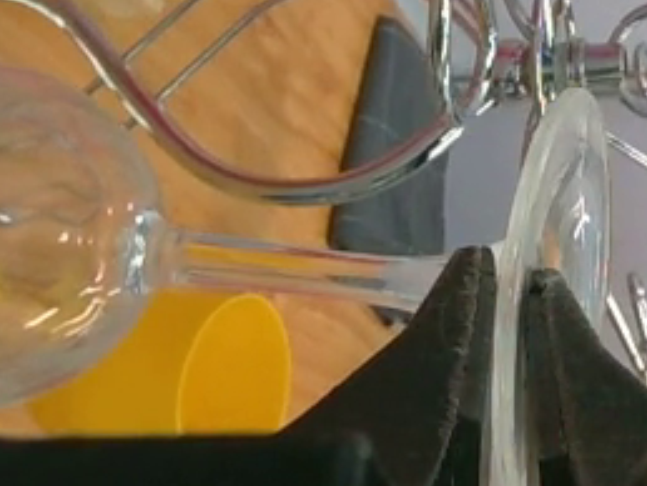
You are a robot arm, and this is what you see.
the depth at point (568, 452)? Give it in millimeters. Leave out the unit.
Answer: 77
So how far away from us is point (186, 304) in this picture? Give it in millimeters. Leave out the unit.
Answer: 421
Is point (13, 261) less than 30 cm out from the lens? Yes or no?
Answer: yes
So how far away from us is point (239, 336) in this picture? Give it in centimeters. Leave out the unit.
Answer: 45.2
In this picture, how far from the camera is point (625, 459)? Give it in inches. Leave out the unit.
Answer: 3.0
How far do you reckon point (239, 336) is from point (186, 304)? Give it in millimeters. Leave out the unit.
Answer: 40
